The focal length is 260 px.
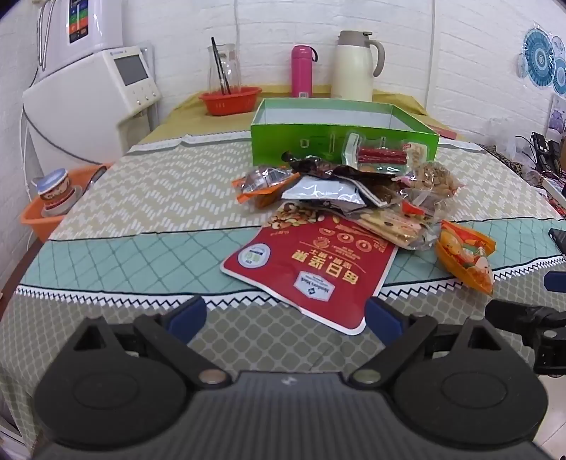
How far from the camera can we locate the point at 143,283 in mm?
208

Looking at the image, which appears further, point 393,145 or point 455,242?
point 393,145

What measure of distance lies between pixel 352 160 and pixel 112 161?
69.5 cm

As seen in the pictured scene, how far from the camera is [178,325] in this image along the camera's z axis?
0.329 ft

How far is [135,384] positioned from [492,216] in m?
0.410

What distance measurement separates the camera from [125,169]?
1.338 feet

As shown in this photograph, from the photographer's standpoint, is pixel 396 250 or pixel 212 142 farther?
pixel 212 142

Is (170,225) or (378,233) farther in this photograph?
(170,225)

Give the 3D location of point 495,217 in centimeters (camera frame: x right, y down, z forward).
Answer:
(29.0, -2.5, 29.2)

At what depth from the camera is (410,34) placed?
641 millimetres

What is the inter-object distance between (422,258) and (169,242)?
25.4 cm

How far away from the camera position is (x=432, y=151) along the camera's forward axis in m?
0.349

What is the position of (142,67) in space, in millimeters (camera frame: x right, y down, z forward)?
(-475, -533, 611)

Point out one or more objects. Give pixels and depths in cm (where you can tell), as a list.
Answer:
- red basket [229, 99]: 62.1 cm
- orange dried-fruit packet [466, 258]: 19.7 cm
- cream thermos jug [353, 68]: 63.9 cm
- pink bottle [300, 71]: 67.7 cm
- white appliance [92, 102]: 50.5 cm
- orange tub [45, 216]

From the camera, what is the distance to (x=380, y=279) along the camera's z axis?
20.5 centimetres

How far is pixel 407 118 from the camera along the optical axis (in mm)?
433

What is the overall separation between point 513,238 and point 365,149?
24.0 cm

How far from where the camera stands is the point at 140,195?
0.328 metres
